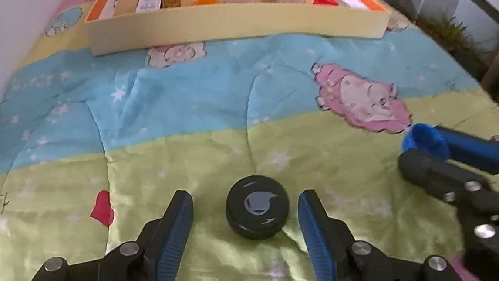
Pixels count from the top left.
**After a horizontal flip (left swapped with right), which half of the image would the part of the shallow orange-rimmed box near [109, 32] be in, left or right?
A. left B. right**
B

**For a person standing where the camera is and facing the same way, which hand, left or right, is farther from the shallow orange-rimmed box near [109, 32]?
A. right B. left**
A

